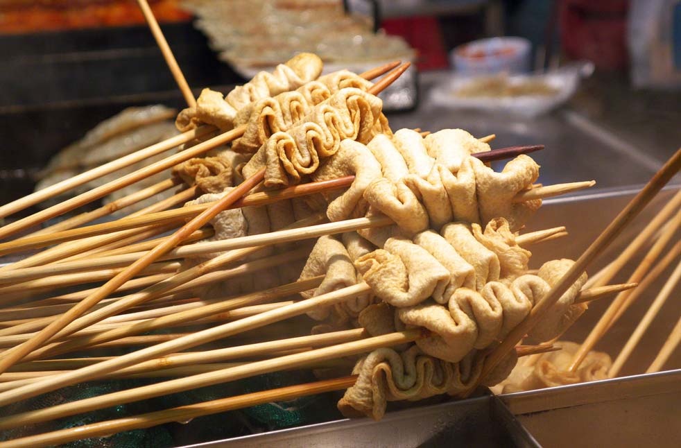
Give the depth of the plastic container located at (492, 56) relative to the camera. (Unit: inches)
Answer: 56.8 in.
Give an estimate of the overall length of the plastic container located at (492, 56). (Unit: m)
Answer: 0.120 m.
